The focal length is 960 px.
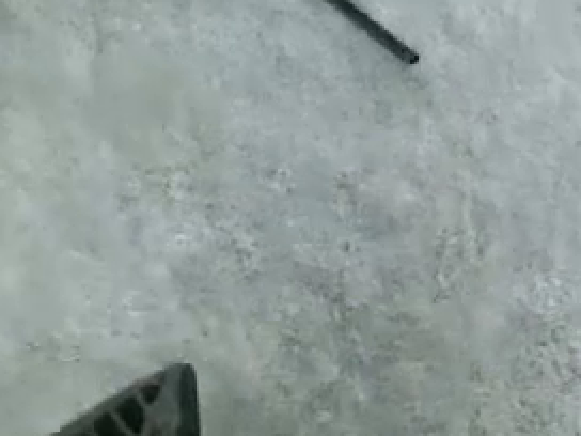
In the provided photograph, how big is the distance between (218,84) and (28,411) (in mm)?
86

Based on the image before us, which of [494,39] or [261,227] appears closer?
[261,227]

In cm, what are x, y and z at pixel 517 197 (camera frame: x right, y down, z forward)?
(5.5, -0.5, 23.3)

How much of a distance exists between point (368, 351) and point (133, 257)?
52 mm

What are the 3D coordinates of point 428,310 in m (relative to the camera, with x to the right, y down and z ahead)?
(0.030, 0.020, 0.208)

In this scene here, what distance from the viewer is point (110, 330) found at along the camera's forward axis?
0.18m

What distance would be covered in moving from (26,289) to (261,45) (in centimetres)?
8.4

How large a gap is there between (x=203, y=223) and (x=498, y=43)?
4.13 inches

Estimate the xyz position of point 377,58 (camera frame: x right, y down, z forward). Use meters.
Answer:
(0.021, -0.039, 0.239)

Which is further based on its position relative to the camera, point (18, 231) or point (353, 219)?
point (353, 219)

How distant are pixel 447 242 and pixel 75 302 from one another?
0.282 ft

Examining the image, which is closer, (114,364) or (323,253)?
(114,364)

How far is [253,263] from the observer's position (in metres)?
0.20

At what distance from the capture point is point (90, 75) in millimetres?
207

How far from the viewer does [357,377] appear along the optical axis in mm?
194

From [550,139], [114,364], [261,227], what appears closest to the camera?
[114,364]

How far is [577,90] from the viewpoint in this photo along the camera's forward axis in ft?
0.85

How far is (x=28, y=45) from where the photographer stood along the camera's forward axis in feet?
0.67

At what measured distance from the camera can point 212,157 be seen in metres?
0.21

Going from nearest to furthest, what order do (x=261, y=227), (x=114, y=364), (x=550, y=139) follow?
(x=114, y=364)
(x=261, y=227)
(x=550, y=139)

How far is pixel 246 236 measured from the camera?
0.659 feet

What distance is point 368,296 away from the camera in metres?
0.20
